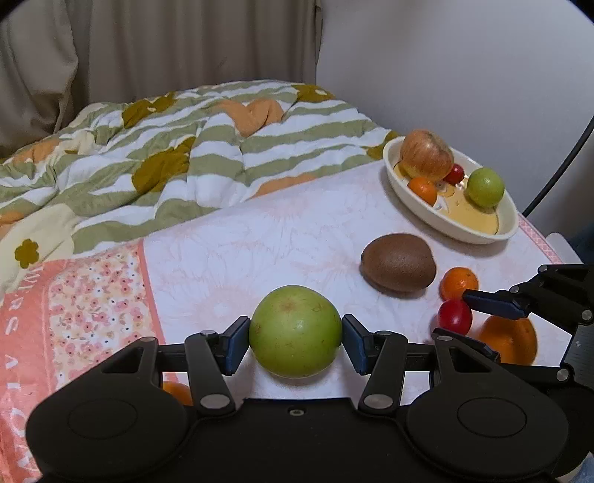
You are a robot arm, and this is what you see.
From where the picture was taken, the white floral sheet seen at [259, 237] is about 24.7 centimeters away.
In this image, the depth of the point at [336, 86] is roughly 110.4 centimeters.
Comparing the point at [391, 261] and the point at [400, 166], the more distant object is the point at [400, 166].
